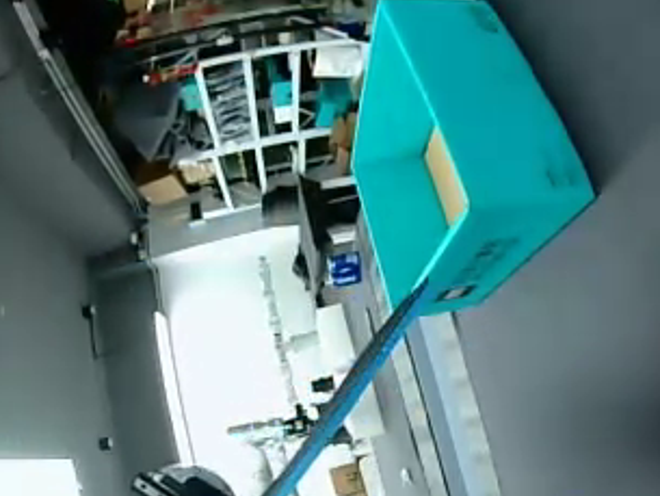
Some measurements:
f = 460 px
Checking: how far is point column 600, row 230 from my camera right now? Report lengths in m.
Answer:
0.383 m
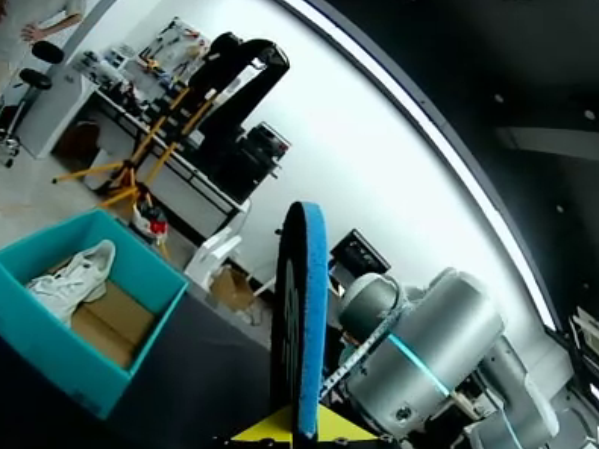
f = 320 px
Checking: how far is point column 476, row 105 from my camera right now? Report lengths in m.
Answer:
2.706 m
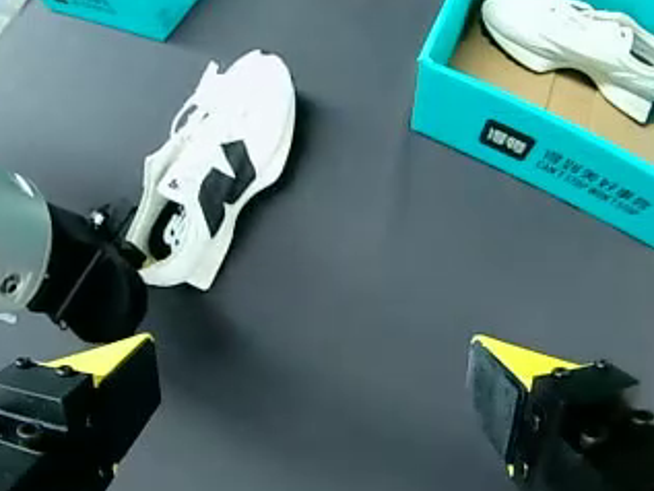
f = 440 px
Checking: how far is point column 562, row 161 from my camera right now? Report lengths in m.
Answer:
0.398 m
